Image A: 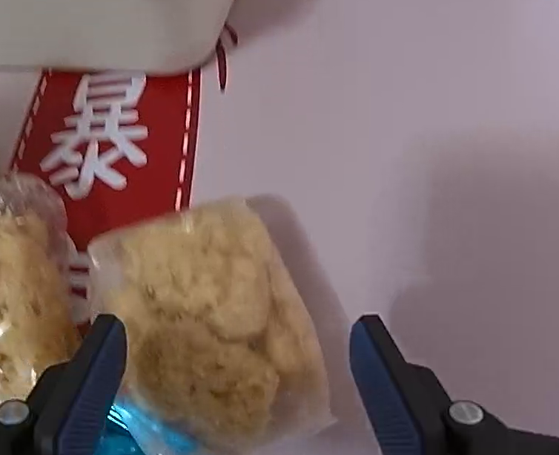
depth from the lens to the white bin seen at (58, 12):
6 inches.
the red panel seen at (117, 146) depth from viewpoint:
8 inches.
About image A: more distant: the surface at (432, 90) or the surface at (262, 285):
The surface at (432, 90).
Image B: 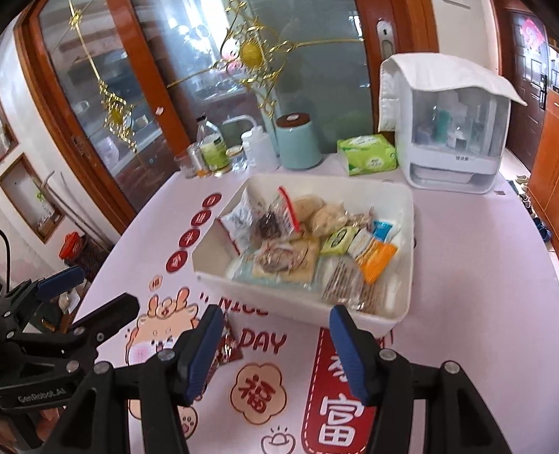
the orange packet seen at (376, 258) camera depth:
10 inches.
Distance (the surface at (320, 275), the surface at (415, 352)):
7 inches.
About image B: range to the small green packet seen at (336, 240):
14 inches.
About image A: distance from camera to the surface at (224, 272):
6 inches.
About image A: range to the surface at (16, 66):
8 inches.
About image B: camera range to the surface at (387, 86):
17 inches.
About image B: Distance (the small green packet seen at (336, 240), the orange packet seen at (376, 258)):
4 inches.
